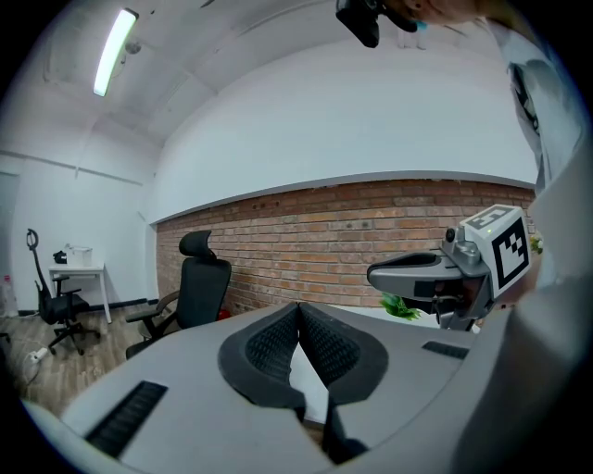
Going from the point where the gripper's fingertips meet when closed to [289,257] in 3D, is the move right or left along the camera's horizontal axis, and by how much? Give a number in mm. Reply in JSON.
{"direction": "left", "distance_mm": 53}

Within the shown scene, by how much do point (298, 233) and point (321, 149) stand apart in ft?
1.69

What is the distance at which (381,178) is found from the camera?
2.109 ft

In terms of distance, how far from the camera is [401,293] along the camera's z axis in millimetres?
128

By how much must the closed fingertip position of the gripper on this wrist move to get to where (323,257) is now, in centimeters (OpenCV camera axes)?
(15.0, 7.2, 68.8)

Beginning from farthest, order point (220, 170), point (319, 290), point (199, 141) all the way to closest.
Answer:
point (199, 141)
point (220, 170)
point (319, 290)

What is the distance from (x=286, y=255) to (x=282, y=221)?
227 mm

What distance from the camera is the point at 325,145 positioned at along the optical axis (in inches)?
27.72

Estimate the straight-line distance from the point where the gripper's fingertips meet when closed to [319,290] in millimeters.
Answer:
746

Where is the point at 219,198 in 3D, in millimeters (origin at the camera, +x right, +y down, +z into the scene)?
(-602, -293, 990)

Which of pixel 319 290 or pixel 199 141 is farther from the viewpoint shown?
pixel 199 141

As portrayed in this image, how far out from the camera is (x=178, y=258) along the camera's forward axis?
148.6 cm

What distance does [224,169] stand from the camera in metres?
1.00

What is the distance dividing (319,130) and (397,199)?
61.1cm

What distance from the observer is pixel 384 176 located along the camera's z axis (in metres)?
0.62

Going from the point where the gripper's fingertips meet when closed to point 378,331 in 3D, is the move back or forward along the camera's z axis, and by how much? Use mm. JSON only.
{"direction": "back", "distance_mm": 52}

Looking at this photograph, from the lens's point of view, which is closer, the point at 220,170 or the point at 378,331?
the point at 378,331

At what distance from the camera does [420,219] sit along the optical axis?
2.029 feet

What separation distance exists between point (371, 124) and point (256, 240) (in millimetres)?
1043

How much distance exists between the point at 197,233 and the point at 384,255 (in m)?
1.13

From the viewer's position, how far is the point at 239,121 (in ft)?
3.30

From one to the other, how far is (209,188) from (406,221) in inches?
56.56

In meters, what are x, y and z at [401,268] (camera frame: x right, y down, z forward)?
(0.121, 0.038, 0.137)

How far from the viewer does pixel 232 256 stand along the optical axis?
1074 millimetres

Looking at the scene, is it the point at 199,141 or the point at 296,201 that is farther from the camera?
the point at 199,141

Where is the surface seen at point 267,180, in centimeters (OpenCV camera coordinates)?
(-18.2, -35.0, 82.6)

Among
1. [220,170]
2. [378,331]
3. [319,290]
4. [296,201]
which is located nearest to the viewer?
[378,331]
